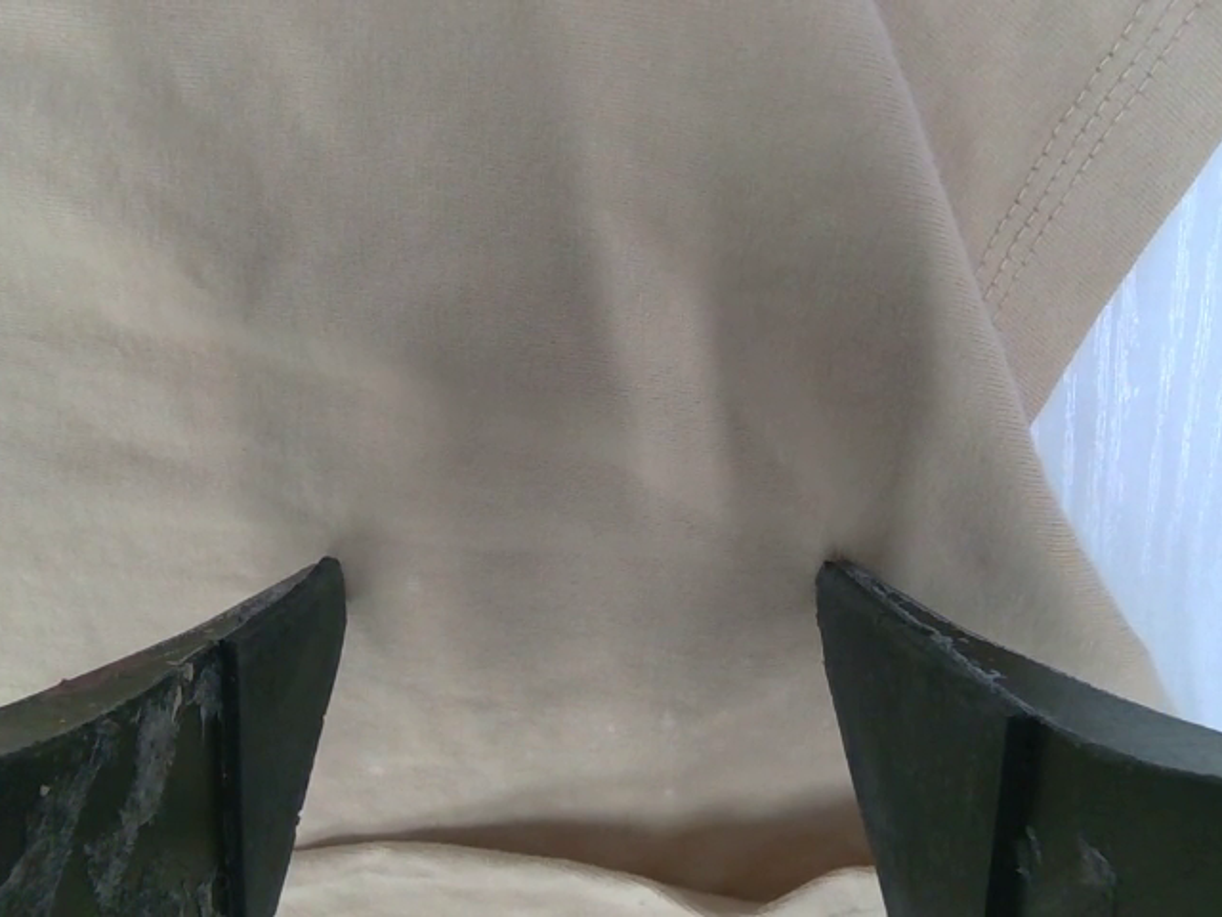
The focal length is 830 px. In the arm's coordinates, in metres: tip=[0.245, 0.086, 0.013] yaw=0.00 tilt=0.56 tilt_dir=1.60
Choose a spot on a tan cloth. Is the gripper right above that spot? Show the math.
Tan cloth: at (480, 295)
Going straight down, the gripper lands at: (580, 573)
Error right in the picture ≈ -0.016 m
Error up in the picture ≈ 0.050 m
Picture right, in the arm's axes = (cos(yaw), sin(yaw)) = (cos(0.00), sin(0.00)) = (1.000, 0.000)
Picture up, in the arm's axes = (-sin(yaw), cos(yaw)) = (0.000, 1.000)
Move = error right × picture right + error up × picture up = -0.016 × (1.000, 0.000) + 0.050 × (0.000, 1.000) = (-0.016, 0.050) m
Target = tip + move = (0.245, 0.086) + (-0.016, 0.050) = (0.229, 0.136) m
Length of the move = √((-0.016)² + 0.050²) = 0.052 m
Lined up (within 0.02 m)? 0.052 ≥ 0.02, so no
